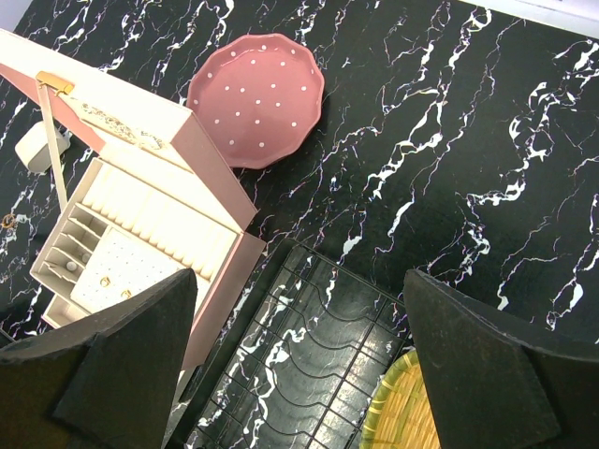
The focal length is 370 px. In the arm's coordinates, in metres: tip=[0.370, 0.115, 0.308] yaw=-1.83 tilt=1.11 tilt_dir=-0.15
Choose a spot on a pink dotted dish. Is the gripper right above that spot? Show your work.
Pink dotted dish: pixel (255, 95)
Spot straight below the gripper: (357, 299)
Offset right in the image ≈ -0.128 m
Offset up in the image ≈ 0.275 m
Image right, in the arm's axes = (cos(yaw), sin(yaw)) = (cos(-1.83), sin(-1.83)) = (-0.256, -0.967)
Image up, in the arm's axes = (-sin(yaw), cos(yaw)) = (0.967, -0.256)
Move = offset right × image right + offset up × image up = -0.128 × (-0.256, -0.967) + 0.275 × (0.967, -0.256) = (0.299, 0.053) m
Target = tip + move = (0.370, 0.115) + (0.299, 0.053) = (0.669, 0.168) m
Length of the move = √(0.299² + 0.053²) = 0.304 m
Lined up (within 0.02 m)? 0.304 ≥ 0.02, so no
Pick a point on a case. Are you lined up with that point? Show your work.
Case: pixel (159, 206)
Spot straight below the gripper: (357, 299)
Offset right in the image ≈ -0.225 m
Offset up in the image ≈ 0.110 m
Image right, in the arm's axes = (cos(yaw), sin(yaw)) = (cos(-1.83), sin(-1.83)) = (-0.256, -0.967)
Image up, in the arm's axes = (-sin(yaw), cos(yaw)) = (0.967, -0.256)
Move = offset right × image right + offset up × image up = -0.225 × (-0.256, -0.967) + 0.110 × (0.967, -0.256) = (0.164, 0.189) m
Target = tip + move = (0.370, 0.115) + (0.164, 0.189) = (0.534, 0.304) m
Length of the move = √(0.164² + 0.189²) = 0.250 m
Lined up (within 0.02 m)? 0.250 ≥ 0.02, so no
